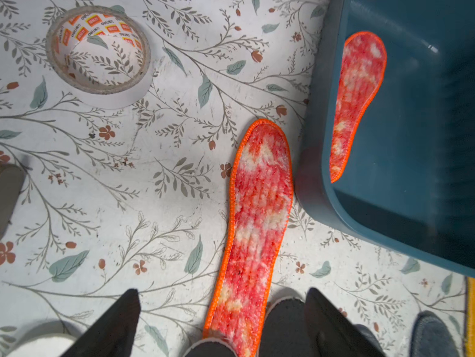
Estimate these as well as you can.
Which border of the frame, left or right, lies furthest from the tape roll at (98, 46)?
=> Right
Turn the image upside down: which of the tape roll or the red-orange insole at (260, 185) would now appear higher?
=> The red-orange insole
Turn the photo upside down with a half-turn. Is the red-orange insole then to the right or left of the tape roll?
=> Left
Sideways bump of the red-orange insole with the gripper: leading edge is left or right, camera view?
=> Right
